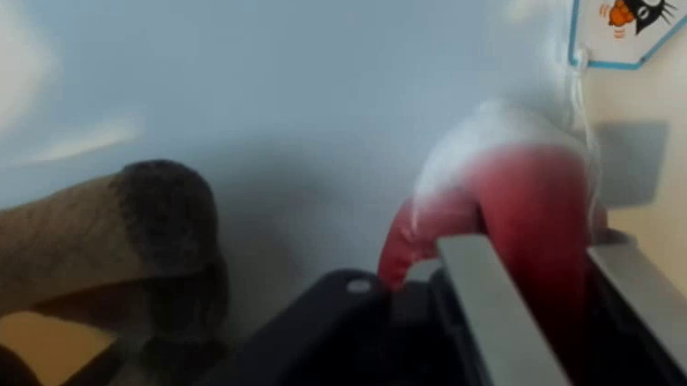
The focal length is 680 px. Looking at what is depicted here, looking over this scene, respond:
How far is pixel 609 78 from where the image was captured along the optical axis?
0.587 ft

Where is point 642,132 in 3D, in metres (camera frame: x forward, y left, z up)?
(0.186, -0.085, 0.017)

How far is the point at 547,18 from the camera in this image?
172 mm

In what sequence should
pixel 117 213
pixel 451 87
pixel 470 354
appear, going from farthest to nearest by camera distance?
pixel 451 87 > pixel 117 213 > pixel 470 354

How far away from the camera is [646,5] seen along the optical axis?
170 millimetres

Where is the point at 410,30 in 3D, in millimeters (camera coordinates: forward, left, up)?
(173, -18, 42)

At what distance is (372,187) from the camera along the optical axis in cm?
19.4

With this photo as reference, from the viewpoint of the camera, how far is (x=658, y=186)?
7.70 inches

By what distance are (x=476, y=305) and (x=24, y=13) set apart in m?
0.13

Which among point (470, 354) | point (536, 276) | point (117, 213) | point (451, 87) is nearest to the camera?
point (470, 354)

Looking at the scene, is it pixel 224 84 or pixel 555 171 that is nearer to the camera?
pixel 555 171

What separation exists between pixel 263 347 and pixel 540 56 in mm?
114

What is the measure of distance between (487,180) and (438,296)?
0.096ft

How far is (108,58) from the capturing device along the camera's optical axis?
170mm

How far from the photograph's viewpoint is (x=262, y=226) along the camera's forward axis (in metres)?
0.20

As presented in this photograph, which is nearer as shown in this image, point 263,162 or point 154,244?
point 154,244

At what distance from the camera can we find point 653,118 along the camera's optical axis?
185 millimetres

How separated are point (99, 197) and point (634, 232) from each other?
15.1 centimetres

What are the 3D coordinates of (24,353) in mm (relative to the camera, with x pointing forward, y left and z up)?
(201, 89, -45)

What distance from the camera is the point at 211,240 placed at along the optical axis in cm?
16.7

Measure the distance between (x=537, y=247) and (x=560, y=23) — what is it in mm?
72

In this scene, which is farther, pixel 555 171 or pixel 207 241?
pixel 207 241

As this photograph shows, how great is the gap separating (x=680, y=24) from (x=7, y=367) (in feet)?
0.67
